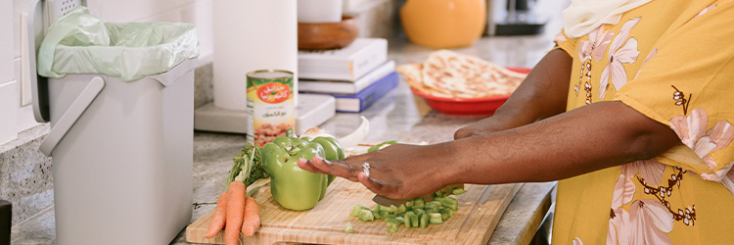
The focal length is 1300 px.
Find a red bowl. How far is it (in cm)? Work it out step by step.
Pixel: (467, 103)
Edges: (431, 107), (529, 72)
Span in pixels = sqrt((529 - 431)^2 + (107 - 72)^2) = 104 px
Actual span: about 19.1 cm
Depth = focal length * actual span / span in pixels = 1300 * 19.1 / 104 = 238.8 cm
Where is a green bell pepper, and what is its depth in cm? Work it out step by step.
Pixel: (293, 175)
Edges: (280, 204), (316, 137)
Span in pixels = sqrt((316 - 280)^2 + (204 - 137)^2) = 76 px
Actual span: about 10.1 cm
Depth = focal length * actual span / span in pixels = 1300 * 10.1 / 76 = 172.8 cm
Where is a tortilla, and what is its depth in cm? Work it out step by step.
Pixel: (460, 76)
Edges: (397, 71), (522, 80)
Span in pixels = sqrt((522 - 397)^2 + (80 - 71)^2) = 125 px
Actual span: about 24.0 cm
Depth = focal length * actual span / span in pixels = 1300 * 24.0 / 125 = 249.6 cm
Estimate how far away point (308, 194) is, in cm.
171.5
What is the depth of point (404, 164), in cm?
161.7
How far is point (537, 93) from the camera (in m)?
1.929
